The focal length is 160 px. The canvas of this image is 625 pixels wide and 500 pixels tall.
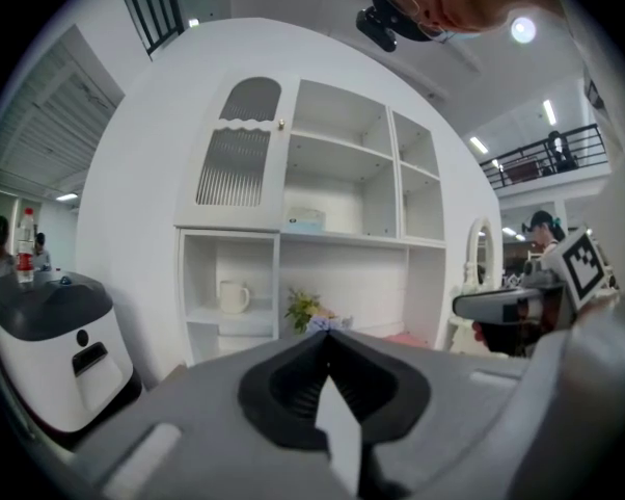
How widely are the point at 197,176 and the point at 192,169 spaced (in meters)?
0.031

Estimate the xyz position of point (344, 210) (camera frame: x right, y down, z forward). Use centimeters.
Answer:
(15.5, -19.6, 75.1)

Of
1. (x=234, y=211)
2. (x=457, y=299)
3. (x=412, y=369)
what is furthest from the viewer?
(x=234, y=211)

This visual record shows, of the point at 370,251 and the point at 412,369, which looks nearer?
the point at 412,369

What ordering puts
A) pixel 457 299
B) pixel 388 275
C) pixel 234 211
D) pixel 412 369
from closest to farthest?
1. pixel 412 369
2. pixel 457 299
3. pixel 234 211
4. pixel 388 275

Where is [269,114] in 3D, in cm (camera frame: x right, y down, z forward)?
(-14.9, -45.6, 42.9)

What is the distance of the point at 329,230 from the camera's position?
73.4 cm

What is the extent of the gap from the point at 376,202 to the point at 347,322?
1.691 feet

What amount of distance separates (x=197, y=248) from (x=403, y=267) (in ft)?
3.265

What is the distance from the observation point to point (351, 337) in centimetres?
9.7

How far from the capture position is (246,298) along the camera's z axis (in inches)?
18.46

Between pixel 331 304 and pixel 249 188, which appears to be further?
pixel 331 304

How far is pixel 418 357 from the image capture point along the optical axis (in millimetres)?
56

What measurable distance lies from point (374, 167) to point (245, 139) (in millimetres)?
516

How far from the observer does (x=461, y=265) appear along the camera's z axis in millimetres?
951

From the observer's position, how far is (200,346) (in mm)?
440

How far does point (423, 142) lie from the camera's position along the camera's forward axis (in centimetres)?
66.0

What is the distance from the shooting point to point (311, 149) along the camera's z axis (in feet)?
1.753

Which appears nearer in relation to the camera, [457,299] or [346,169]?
[457,299]

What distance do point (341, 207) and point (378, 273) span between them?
40.3 centimetres

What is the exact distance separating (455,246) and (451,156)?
31.86 inches

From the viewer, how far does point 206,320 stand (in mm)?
399

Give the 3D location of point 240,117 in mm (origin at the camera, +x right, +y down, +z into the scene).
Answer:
(-245, -442, 413)
